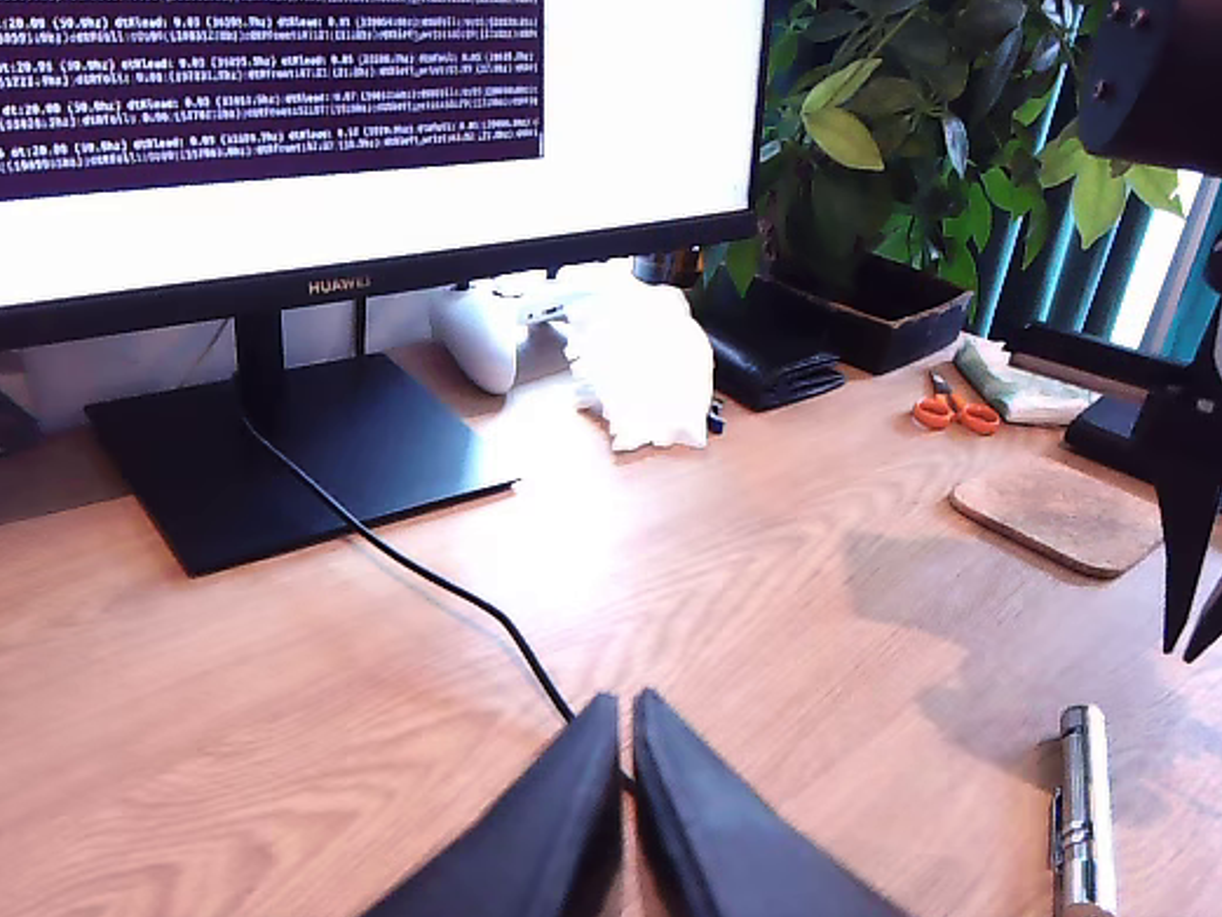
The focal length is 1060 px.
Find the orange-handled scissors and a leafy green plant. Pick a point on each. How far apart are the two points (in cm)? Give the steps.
Orange-handled scissors: at (944, 406), depth ≈ 71.4 cm
Leafy green plant: at (929, 34), depth ≈ 67.8 cm
Gap across the image ≈ 23.5 cm
Depth gap = 71.4 - 67.8 = 3.6 cm
Total distance = √(gap across the image² + depth gap²) = √(23.5² + 3.6²) = 23.8 cm
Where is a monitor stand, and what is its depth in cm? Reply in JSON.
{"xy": [367, 430], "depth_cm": 61.8}
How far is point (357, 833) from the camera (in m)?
0.377
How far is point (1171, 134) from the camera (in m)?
0.291
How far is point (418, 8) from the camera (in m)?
0.479
